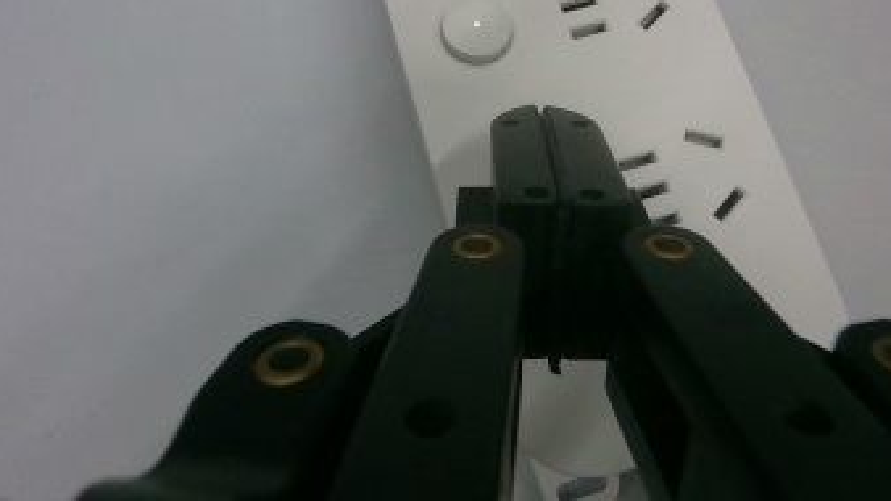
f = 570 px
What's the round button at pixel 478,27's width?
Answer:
roughly 14 millimeters
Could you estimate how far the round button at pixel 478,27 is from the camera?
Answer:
120 millimeters.
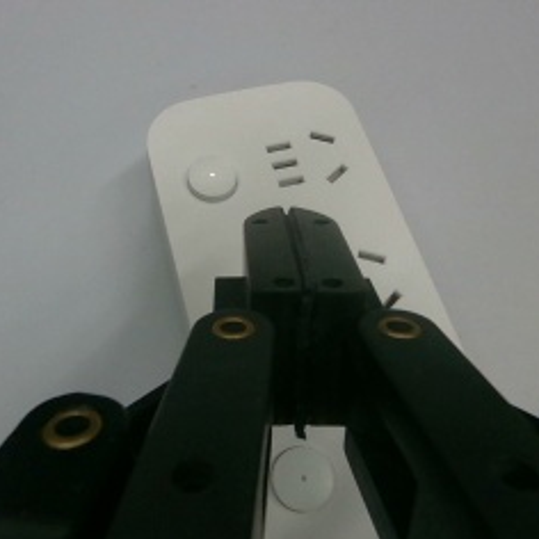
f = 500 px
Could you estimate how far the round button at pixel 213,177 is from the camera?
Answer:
148 millimeters.
